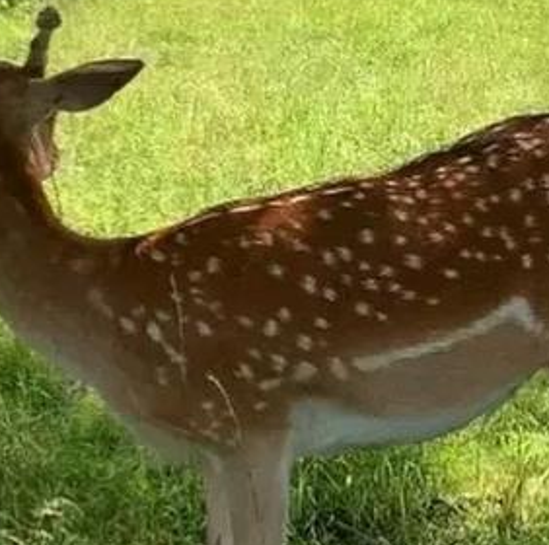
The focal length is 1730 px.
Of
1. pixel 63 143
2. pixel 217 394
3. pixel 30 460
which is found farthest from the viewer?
pixel 63 143

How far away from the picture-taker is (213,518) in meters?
3.31

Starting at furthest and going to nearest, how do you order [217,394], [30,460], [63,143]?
1. [63,143]
2. [30,460]
3. [217,394]

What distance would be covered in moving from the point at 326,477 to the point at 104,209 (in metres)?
2.01

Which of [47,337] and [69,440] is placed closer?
[47,337]

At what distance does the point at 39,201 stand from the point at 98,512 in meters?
0.99

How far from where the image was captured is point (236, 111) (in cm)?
702

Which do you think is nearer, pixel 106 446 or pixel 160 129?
pixel 106 446

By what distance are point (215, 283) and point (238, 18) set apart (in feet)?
21.1

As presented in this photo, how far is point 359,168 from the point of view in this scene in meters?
6.16

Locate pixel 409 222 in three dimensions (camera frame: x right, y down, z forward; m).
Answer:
(0.26, -0.09, 3.27)

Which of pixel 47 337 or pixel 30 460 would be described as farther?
pixel 30 460

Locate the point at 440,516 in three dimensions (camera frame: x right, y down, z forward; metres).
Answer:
(0.38, 0.55, 3.93)

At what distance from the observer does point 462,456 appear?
418 cm

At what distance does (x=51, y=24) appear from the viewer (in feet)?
10.2

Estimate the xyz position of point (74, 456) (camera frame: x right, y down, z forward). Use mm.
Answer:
(-468, 432, 4157)

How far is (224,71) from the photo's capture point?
7986 mm

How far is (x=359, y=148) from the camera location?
21.1 feet

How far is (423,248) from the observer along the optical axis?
10.6ft

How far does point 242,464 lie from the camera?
3.13 meters

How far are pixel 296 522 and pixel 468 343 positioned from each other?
84cm

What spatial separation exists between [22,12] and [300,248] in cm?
651

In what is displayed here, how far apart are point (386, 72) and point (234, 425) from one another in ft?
16.1
